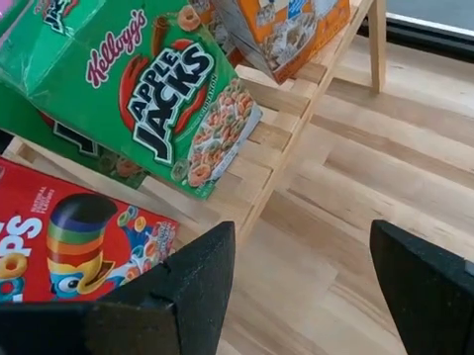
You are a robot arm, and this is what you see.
Horizontally in the frame, is the hand to the right or left of the green box located at [115, 63]?
Right
Is the direct distance between the orange box located at [280, 29] and the gripper's fingertips at most 31 cm?
Yes
To end up at the green box located at [115, 63], does the orange box located at [280, 29] have to move farther from the camera or closer to it?
Closer
If the gripper stays put, must the red cereal box located at [53, 242] move to the right to align with it?
Yes
So if the arm pushes the gripper 4.8 cm forward, do the fingertips end up past the red cereal box located at [53, 242] or not?
Yes
Which direction in the image, down or up, should the red cereal box located at [53, 242] be moved toward the orange box located at [280, 29]?
Up
As seen in the frame, should the red cereal box located at [53, 242] be carried up or down to reach the green box located at [115, 63]?
Up
